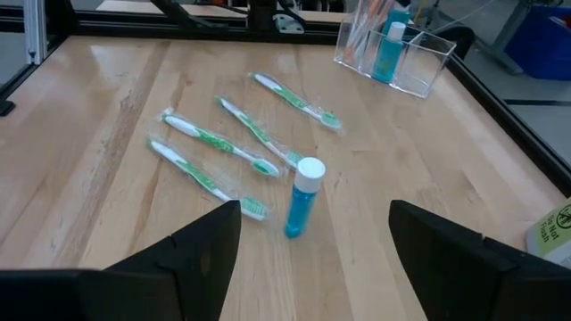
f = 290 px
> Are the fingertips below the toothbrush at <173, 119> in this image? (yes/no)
Yes.
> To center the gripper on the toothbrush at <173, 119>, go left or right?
left
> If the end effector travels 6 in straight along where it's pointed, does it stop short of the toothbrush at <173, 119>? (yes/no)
Yes.
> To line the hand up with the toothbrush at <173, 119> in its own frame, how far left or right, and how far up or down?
Left 6.3 in; down 1.0 in.
